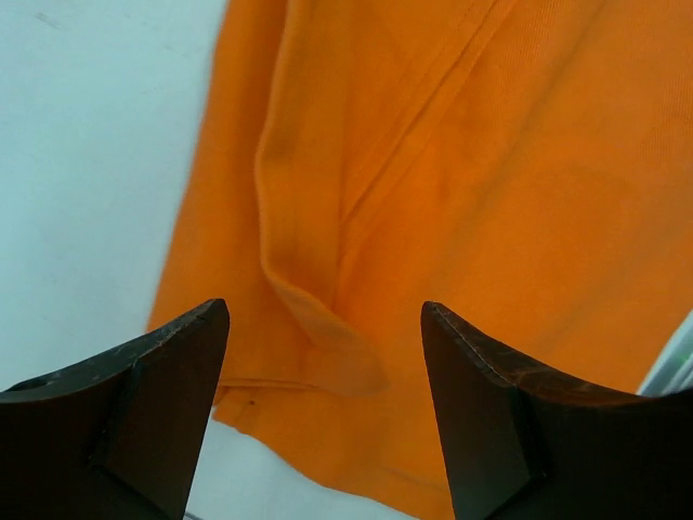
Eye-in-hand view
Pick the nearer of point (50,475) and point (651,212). point (50,475)
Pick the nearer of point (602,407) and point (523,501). point (602,407)
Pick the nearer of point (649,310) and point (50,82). point (50,82)
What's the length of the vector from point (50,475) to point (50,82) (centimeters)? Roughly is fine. 23
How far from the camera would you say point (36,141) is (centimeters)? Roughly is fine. 22
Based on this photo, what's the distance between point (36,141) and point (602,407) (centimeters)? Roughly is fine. 27
